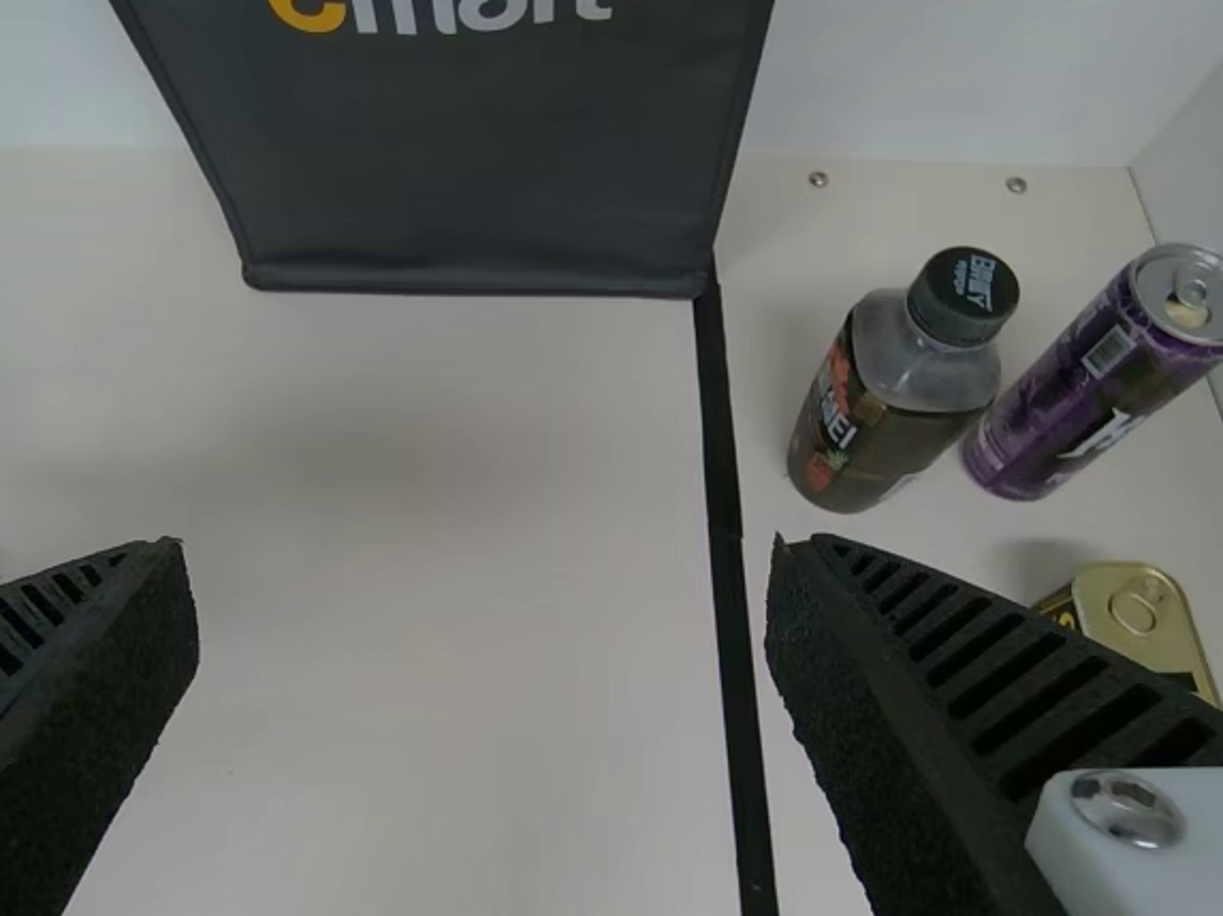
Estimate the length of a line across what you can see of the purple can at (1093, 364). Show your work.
True size ≈ 5.5 cm
Edges: (1062, 332), (1146, 417)
Size in pixels = √((1146 − 1062)² + (417 − 332)²) = 120 px
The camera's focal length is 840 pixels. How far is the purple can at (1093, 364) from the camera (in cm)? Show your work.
Depth = focal length × true size ÷ size in pixels = 840 × 5.5 ÷ 120 = 38.5 cm
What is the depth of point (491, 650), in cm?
44.6
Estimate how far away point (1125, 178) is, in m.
0.602
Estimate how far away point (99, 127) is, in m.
0.582
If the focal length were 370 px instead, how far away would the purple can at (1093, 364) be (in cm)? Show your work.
Depth = focal length × true size ÷ size in pixels = 370 × 5.5 ÷ 120 = 17.0 cm
